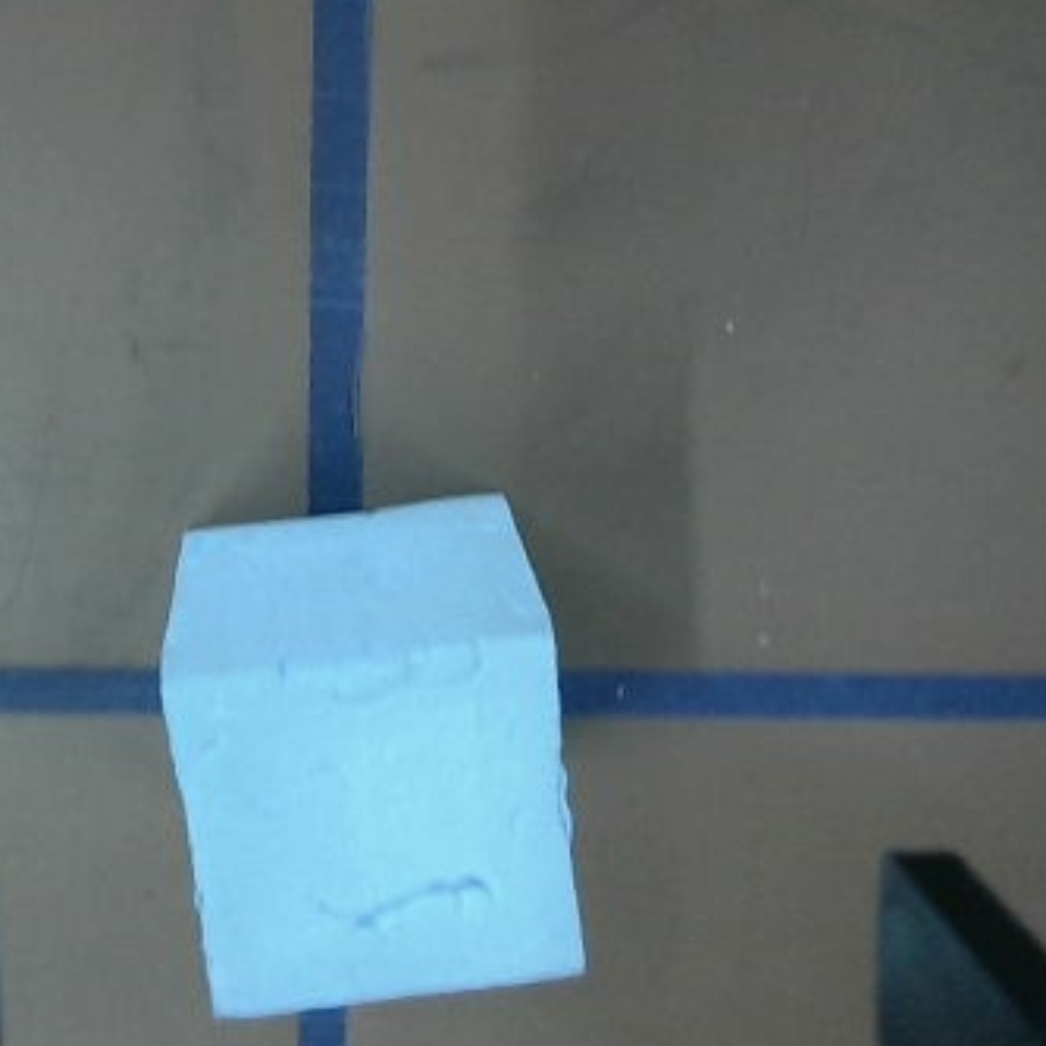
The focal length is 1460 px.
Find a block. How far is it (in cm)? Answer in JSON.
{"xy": [358, 662], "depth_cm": 21.7}
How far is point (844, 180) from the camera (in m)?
0.257
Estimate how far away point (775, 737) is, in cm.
28.7
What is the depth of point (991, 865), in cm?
29.5
